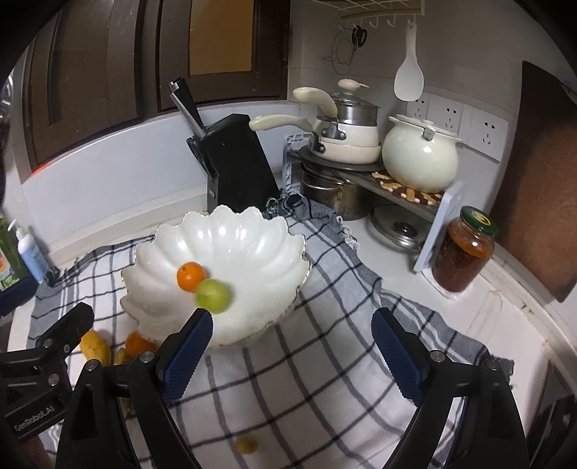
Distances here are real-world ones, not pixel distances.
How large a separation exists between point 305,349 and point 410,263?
28.2 centimetres

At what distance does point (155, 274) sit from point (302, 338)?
0.863 feet

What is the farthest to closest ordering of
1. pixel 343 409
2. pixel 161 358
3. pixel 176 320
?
pixel 176 320 > pixel 343 409 > pixel 161 358

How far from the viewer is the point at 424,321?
11.10 inches

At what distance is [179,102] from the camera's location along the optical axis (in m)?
0.29

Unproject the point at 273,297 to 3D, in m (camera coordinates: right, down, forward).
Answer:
(-0.026, 0.072, 0.321)

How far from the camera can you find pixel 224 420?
0.19 metres

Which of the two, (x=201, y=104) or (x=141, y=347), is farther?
(x=201, y=104)

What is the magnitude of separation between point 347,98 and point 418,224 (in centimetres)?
32.3

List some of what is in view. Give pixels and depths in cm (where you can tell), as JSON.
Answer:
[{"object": "white scalloped bowl", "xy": [252, 231], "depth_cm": 40.1}, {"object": "blurred green fruit", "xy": [214, 296], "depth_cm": 28.8}, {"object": "small yellow scrap", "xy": [246, 444]}]

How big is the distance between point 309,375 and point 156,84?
0.66 meters

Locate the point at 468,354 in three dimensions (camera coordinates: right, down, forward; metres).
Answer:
(0.276, 0.166, 0.234)

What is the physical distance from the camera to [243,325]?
28.4 cm

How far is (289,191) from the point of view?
0.57 metres

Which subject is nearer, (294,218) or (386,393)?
(386,393)

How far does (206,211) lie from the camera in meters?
0.54

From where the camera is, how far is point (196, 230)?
395 millimetres

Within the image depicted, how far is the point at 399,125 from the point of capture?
333mm
